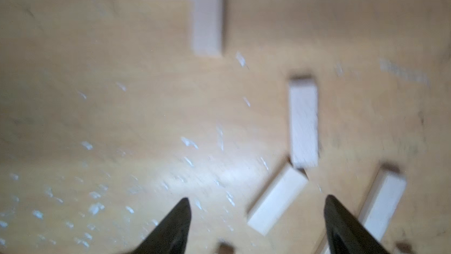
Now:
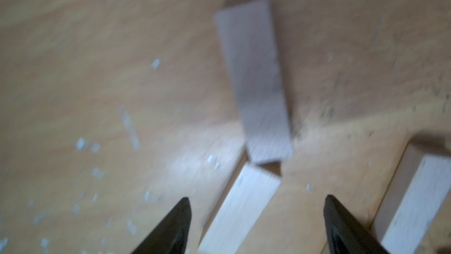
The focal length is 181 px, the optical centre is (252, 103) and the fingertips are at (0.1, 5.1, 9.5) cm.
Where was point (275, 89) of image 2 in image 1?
[314, 128]
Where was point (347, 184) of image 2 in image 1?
[343, 190]
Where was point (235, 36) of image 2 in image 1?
[299, 99]
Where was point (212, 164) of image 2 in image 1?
[264, 166]
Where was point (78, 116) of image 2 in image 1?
[192, 126]
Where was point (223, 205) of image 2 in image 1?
[271, 194]
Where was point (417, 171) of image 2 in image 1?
[383, 186]
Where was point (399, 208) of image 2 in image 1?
[372, 208]
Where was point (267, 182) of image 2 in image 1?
[300, 181]
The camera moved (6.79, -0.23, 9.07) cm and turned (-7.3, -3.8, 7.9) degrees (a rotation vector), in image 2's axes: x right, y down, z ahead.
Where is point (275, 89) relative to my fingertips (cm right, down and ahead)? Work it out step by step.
Match in image 1: (314, 128)
Lens distortion: small
Corrected for the turn = (314, 128) rotated by (7.3, 3.8, -7.9) degrees = (329, 95)
Parallax in x = 329 - 275 = 54 px
Pixels from centre = 329 - 252 = 77 px
Depth = (focal length × move right - pixels from centre × move ahead) / parallax = (181 × 6.79 - 77 × 9.07) / 54 = (1228.99 - 698.39) / 54 = 530.6 / 54 = 9.8 cm
Right of the camera = (x - centre x) × depth / focal length = (275 - 252) × 9.8 / 181 = 1.2 cm
Down from the camera = (y - centre y) × depth / focal length = (89 - 103) × 9.8 / 181 = -0.8 cm
From the fingertips = (right, down, depth) - fingertips = (1.2, -0.8, 9.8) - (0.1, 5.1, 9.5) = (1.1, -5.9, 0.3) cm
Between the fingers? no
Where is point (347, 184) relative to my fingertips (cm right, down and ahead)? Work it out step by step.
Match in image 1: (343, 190)
Lens distortion: small, but non-square pixels can throw off triangulation
Estimated depth ≈ 13.8 cm
Right of the camera ≈ 7.2 cm
Down from the camera ≈ 5.8 cm
From the fingertips = (right, down, depth) - fingertips = (7.2, 5.8, 13.8) - (0.1, 5.1, 9.5) = (7.1, 0.7, 4.3) cm
Between the fingers? no
